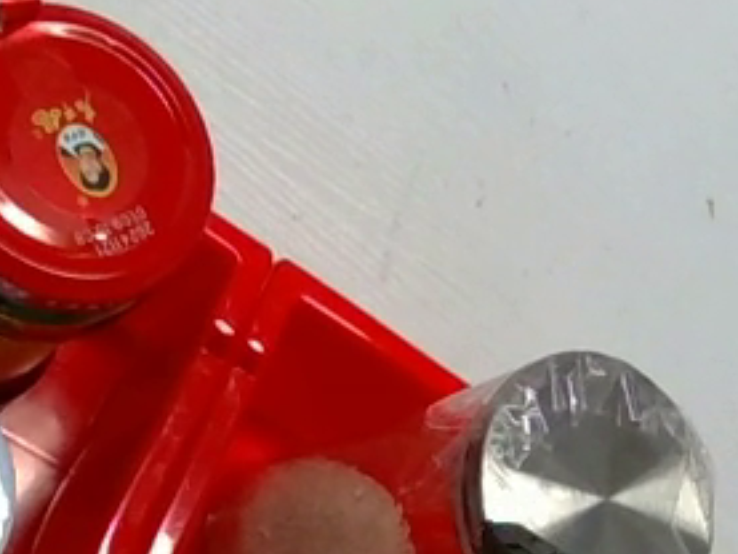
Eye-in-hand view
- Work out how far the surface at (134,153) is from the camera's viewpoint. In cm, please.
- 22.1 centimeters
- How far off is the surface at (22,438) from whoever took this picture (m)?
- 0.317 meters
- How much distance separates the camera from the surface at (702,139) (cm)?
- 54.8 centimeters
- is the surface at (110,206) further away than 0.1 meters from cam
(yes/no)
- yes
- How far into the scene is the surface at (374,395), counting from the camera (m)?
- 0.330 meters
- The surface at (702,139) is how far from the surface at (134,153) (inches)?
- 15.4 inches
